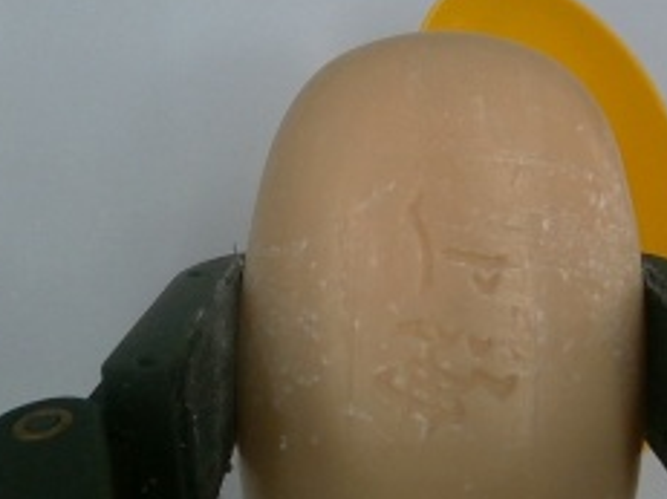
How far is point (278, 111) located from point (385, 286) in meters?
0.150

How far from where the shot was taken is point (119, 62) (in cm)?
21.0

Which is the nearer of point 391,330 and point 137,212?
point 391,330

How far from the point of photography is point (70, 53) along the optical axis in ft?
0.686

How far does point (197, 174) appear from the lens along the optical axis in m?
0.200

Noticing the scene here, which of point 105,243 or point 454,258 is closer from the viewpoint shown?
point 454,258

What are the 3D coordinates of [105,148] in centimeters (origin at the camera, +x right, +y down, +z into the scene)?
(-7.0, -3.1, 20.0)

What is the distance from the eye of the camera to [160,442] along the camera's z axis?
68 mm

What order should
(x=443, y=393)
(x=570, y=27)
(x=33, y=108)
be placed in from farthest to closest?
(x=33, y=108) > (x=570, y=27) > (x=443, y=393)

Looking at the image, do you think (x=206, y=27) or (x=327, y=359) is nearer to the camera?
(x=327, y=359)

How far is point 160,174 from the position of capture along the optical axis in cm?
19.9

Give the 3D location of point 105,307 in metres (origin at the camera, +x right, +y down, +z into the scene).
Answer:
(-0.065, 0.017, 0.186)

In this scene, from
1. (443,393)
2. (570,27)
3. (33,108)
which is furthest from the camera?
(33,108)

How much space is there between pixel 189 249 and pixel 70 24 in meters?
0.087

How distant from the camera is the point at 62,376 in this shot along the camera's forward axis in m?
0.179

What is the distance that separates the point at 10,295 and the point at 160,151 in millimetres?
60

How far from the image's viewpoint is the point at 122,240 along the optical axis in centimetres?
19.2

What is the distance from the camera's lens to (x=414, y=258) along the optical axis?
70 mm

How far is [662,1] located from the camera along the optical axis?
0.240 m

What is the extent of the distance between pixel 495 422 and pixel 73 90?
0.603ft

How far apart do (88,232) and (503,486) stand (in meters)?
0.158

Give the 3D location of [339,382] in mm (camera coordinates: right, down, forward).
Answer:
(1, 15, 71)

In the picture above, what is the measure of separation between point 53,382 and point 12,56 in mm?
105
